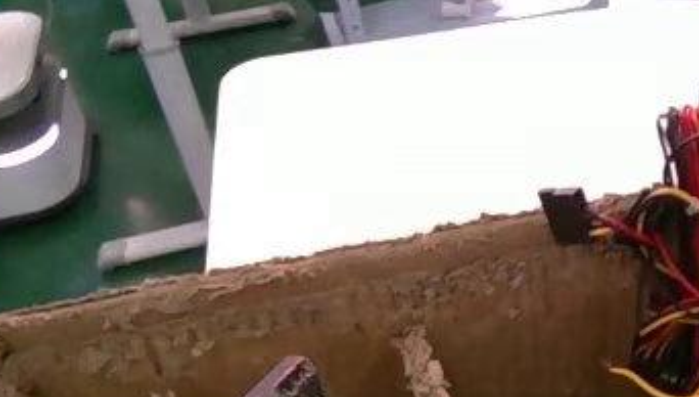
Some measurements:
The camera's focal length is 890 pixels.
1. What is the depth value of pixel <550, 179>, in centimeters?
Estimated at 82.6 cm.
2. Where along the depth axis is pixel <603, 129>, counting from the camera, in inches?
I'd estimate 34.5 in.
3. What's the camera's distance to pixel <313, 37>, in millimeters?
Estimated at 2562 mm.
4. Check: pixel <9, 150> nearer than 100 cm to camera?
no
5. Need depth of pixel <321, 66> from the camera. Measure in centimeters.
Roughly 106.5 cm from the viewpoint.
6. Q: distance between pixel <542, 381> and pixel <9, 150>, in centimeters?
Just about 174.9 cm.
